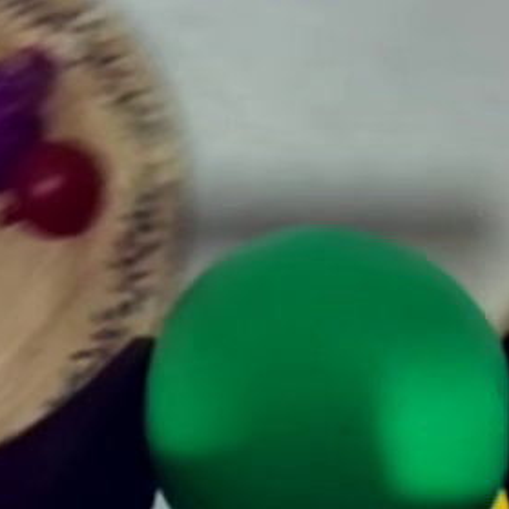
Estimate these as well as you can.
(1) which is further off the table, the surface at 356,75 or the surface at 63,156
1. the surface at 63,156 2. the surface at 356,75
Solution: 1
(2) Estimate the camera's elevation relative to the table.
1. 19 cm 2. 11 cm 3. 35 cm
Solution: 3
